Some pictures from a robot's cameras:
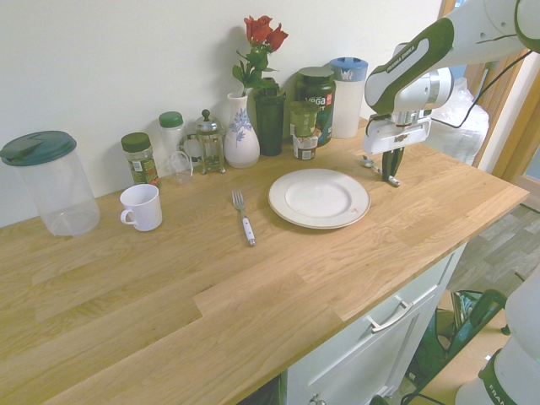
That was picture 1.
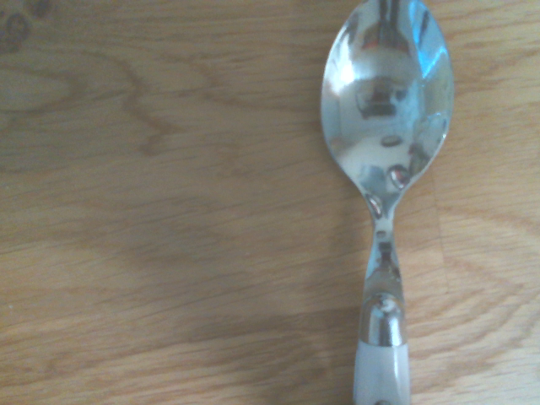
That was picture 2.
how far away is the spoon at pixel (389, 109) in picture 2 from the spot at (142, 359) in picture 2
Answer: Around 92 mm.
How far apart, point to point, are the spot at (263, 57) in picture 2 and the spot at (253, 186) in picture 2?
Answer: Around 35 mm.
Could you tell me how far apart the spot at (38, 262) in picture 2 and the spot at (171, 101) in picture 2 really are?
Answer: Around 56 mm.
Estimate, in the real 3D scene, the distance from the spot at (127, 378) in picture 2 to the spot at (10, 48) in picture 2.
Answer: Around 93 mm.
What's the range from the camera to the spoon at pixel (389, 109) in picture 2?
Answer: Around 127 mm.
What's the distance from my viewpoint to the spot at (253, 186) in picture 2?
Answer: Around 138 mm.
